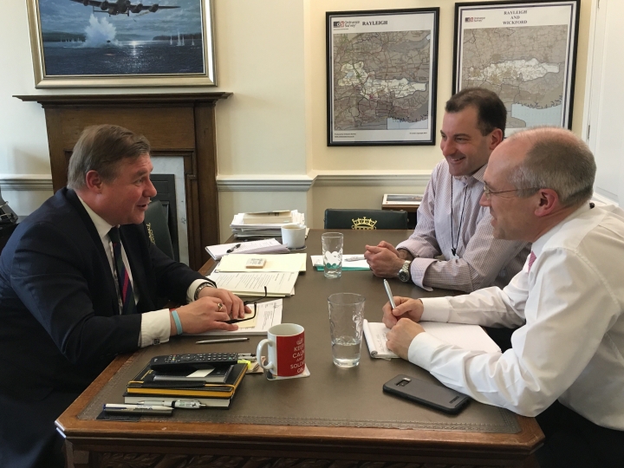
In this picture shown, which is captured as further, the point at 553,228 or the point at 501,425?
the point at 553,228

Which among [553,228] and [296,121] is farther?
[296,121]

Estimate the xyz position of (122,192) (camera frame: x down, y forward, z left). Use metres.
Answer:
(-0.12, 1.56, 0.54)

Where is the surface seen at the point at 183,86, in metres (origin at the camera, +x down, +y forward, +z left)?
(-0.93, 3.45, 0.81)

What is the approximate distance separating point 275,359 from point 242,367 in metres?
0.07

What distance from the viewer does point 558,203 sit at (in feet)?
3.90

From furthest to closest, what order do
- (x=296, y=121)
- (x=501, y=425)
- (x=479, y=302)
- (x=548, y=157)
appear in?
1. (x=296, y=121)
2. (x=479, y=302)
3. (x=548, y=157)
4. (x=501, y=425)

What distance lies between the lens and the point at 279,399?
1.07 metres

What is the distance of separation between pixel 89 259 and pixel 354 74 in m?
2.69

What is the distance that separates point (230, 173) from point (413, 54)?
1444 mm

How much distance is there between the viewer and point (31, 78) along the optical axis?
3.54 metres

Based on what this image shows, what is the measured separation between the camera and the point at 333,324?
1255 millimetres

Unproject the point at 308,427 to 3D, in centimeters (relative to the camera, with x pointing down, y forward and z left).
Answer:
(34, 98, 1)

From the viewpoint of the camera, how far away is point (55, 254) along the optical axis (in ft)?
4.47

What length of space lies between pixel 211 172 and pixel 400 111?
1.34m

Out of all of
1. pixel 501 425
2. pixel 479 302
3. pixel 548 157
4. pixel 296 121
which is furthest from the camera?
pixel 296 121

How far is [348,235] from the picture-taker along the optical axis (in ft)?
8.44

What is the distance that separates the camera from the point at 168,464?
1009 mm

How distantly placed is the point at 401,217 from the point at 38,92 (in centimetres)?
248

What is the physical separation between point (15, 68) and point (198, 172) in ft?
4.50

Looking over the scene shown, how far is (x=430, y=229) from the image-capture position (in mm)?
2382

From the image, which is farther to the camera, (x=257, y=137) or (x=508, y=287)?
(x=257, y=137)

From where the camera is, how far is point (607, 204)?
127cm
